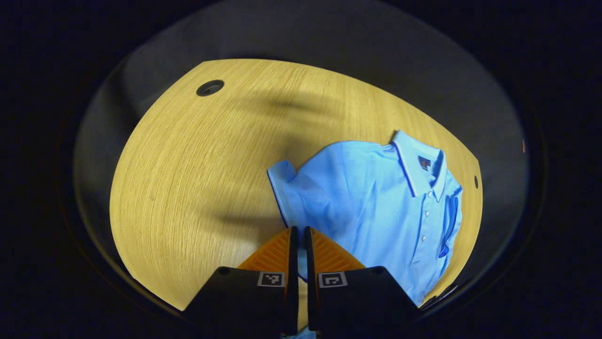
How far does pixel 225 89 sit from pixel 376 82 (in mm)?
319

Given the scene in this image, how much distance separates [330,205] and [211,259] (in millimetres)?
170

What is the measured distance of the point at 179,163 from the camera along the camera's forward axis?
0.533ft

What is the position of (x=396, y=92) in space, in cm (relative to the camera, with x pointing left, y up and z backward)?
(-23.3, 21.9, -25.8)

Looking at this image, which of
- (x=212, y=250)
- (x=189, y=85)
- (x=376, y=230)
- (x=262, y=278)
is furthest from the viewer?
(x=189, y=85)

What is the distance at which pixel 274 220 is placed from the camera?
161 millimetres

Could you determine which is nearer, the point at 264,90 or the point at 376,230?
the point at 376,230

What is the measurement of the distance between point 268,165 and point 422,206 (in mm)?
252

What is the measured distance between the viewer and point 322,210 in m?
0.166

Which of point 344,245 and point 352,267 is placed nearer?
point 352,267

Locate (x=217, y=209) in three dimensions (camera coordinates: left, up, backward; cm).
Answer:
(9.7, -4.9, -15.5)

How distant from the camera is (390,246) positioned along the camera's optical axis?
157 millimetres

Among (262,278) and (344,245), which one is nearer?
(262,278)

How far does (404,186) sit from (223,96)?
1.110ft

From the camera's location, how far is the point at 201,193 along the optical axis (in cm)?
15.7

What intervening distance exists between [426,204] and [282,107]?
30.1cm

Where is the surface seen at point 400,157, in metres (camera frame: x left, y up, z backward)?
(-0.161, 0.029, -0.201)

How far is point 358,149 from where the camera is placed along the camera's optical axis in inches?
7.68

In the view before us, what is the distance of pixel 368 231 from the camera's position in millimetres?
160

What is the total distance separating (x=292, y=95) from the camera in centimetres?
21.8

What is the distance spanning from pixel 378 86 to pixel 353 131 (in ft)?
0.638

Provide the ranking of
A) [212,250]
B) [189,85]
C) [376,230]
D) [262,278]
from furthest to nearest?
[189,85] → [376,230] → [212,250] → [262,278]

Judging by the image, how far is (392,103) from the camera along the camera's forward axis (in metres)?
0.251
